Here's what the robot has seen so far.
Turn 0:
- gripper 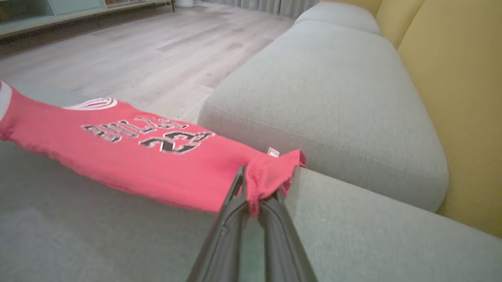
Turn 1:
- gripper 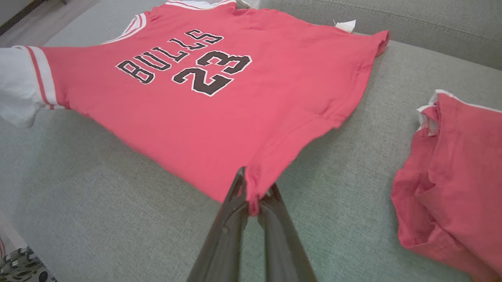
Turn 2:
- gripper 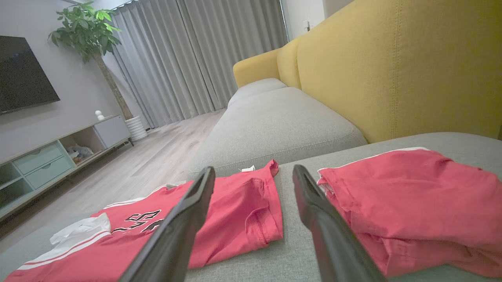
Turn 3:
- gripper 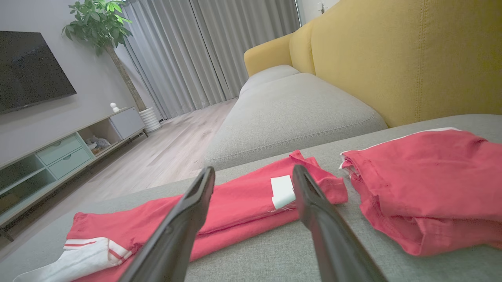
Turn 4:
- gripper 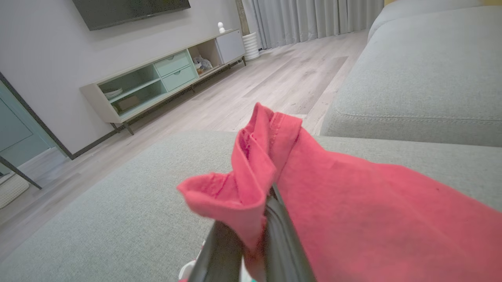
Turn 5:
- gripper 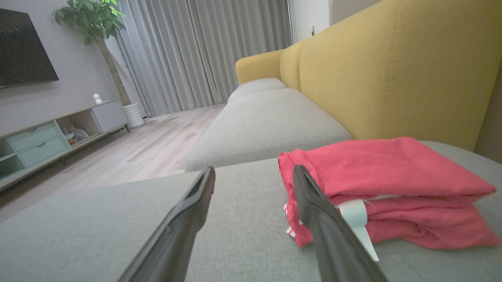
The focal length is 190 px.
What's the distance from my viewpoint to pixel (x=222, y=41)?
Approximately 3205 millimetres

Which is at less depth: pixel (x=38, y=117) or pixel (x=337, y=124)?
Pixel (x=337, y=124)

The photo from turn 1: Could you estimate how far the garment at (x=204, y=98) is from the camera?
Approximately 218 millimetres

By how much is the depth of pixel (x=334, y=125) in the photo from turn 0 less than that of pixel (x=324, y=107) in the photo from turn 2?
349 millimetres

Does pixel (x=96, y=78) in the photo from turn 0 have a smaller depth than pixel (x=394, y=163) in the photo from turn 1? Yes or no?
No

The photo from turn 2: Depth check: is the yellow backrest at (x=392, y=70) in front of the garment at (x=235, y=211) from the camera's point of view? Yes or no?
No

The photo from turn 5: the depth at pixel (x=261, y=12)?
Approximately 3013 millimetres

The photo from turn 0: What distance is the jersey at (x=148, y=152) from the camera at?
Approximately 220 millimetres

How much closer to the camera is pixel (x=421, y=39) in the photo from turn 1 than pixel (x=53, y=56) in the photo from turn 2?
1920 millimetres

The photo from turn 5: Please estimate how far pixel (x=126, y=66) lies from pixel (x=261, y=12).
Approximately 2527 millimetres

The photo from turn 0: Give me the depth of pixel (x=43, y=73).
Approximately 1103 millimetres

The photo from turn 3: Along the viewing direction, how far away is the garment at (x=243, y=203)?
Approximately 243 millimetres

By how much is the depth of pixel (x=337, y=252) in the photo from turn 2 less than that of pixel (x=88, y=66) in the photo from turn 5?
2571 millimetres

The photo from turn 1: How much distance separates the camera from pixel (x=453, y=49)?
Approximately 319 millimetres

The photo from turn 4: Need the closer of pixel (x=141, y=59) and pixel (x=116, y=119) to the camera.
Pixel (x=116, y=119)

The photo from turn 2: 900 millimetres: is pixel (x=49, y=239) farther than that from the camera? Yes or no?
No

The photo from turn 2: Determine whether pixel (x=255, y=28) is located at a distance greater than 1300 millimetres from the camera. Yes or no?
Yes

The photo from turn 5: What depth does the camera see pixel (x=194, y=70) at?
Approximately 3408 millimetres

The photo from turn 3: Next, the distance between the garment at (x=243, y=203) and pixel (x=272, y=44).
Approximately 2662 millimetres

